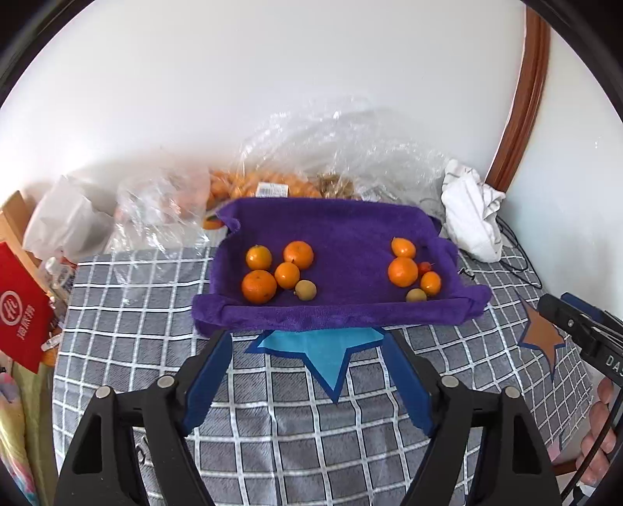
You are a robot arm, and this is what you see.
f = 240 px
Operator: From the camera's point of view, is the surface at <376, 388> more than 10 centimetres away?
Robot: yes
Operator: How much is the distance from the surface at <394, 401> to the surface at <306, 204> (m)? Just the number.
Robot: 0.312
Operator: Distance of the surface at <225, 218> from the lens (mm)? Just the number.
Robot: 328
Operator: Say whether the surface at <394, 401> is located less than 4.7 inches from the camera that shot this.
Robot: no
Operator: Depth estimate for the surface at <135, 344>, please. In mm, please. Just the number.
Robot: 230
